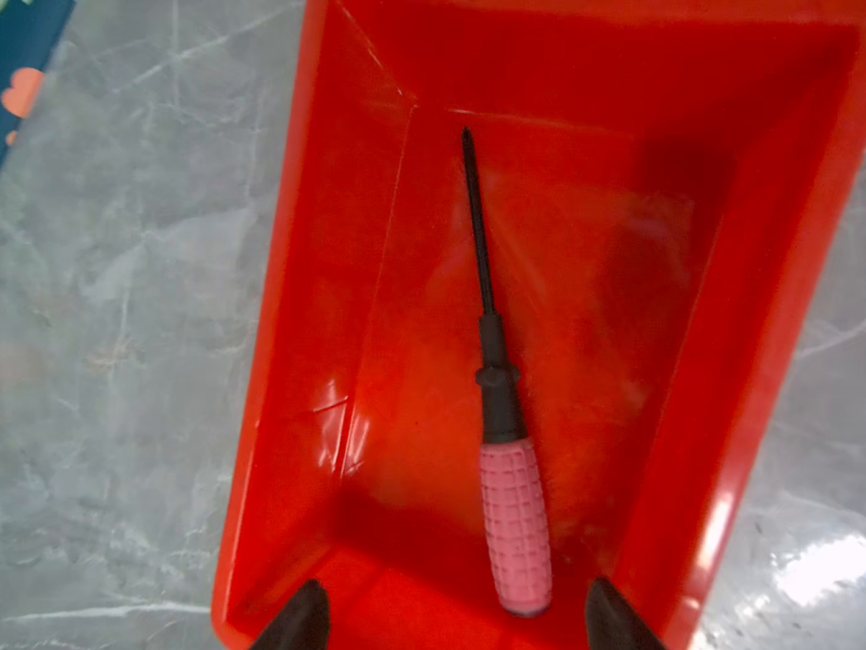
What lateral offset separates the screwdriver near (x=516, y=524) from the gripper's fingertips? Right by 2.7 centimeters.
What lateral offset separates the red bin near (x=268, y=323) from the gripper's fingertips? Left by 5.0 centimeters.
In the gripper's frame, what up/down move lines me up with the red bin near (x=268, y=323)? Up by 4.3 centimeters.
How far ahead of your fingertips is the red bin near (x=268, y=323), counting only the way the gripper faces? 5.5 centimeters.
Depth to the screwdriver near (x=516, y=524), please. 13.9 centimeters.
